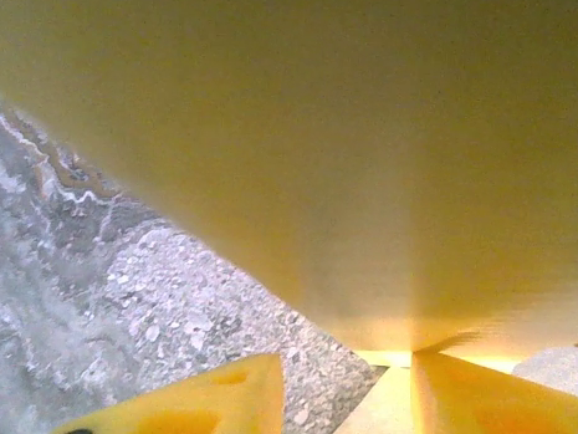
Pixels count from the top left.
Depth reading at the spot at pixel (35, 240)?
approximately 15.7 cm

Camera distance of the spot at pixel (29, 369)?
approximately 14.0 cm

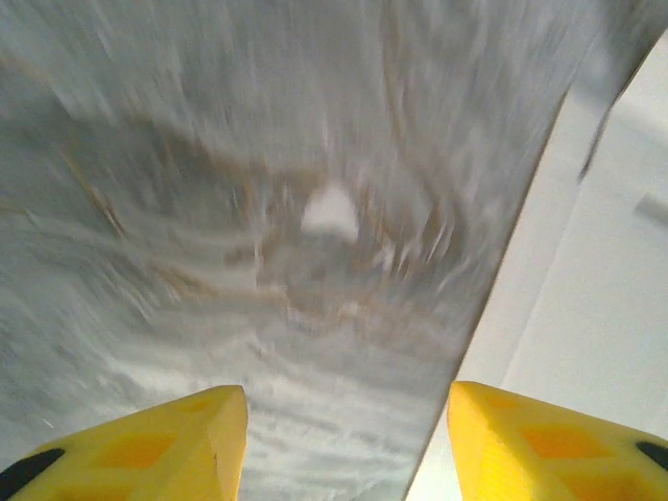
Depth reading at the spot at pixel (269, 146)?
approximately 12.7 cm

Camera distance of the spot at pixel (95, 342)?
approximately 12.2 cm

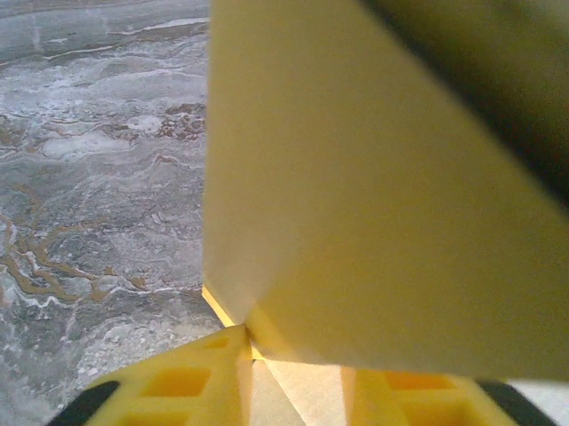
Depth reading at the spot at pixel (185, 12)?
approximately 23.7 cm

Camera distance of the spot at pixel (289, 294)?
approximately 7.7 cm

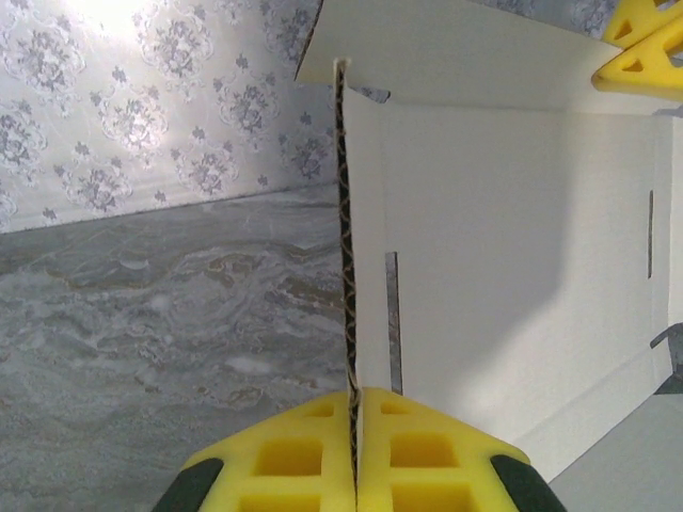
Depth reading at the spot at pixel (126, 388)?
approximately 27.8 cm

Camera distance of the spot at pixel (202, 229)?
approximately 43.7 cm

